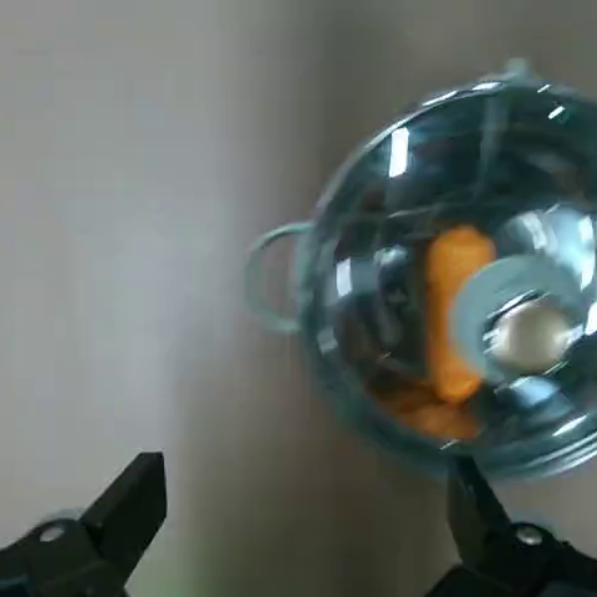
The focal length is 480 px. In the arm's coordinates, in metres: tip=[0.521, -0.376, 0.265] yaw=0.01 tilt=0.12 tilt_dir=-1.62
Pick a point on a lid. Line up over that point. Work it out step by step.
Lid: pixel (503, 276)
Going straight down, the gripper lands at: (329, 320)
Error right in the picture ≈ 0.088 m
Error up in the picture ≈ 0.042 m
Picture right, in the arm's axes = (cos(yaw), sin(yaw)) = (cos(0.01), sin(0.01)) = (1.000, 0.010)
Picture up, in the arm's axes = (-sin(yaw), cos(yaw)) = (-0.010, 1.000)
Move = error right · picture right + error up · picture up = 0.088 · (1.000, 0.010) + 0.042 · (-0.010, 1.000) = (0.088, 0.043) m
Target = tip + move = (0.521, -0.376) + (0.088, 0.043) = (0.609, -0.333) m
Length of the move = √(0.088² + 0.043²) = 0.098 m
Lined up before moving (within 0.02 m)? 0.098 ≥ 0.02, so no
